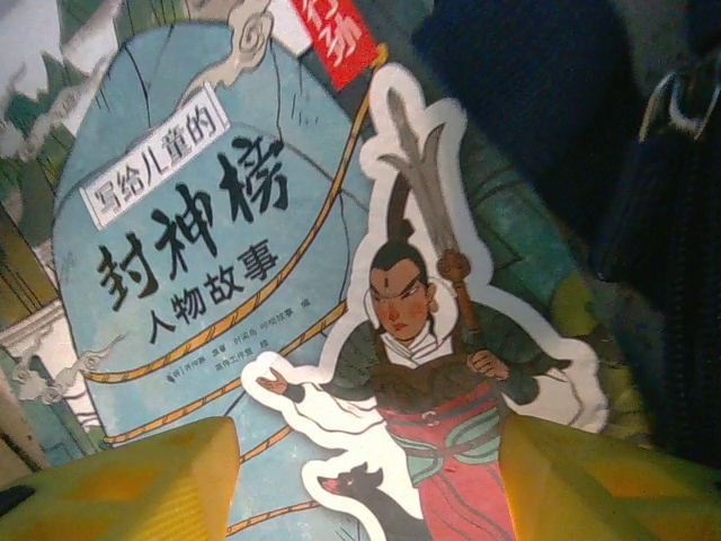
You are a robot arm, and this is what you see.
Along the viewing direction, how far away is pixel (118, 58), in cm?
12.6 cm
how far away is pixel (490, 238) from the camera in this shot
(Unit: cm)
9.6 cm
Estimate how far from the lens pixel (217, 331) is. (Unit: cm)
12.4 cm
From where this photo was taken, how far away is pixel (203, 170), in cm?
12.0 cm
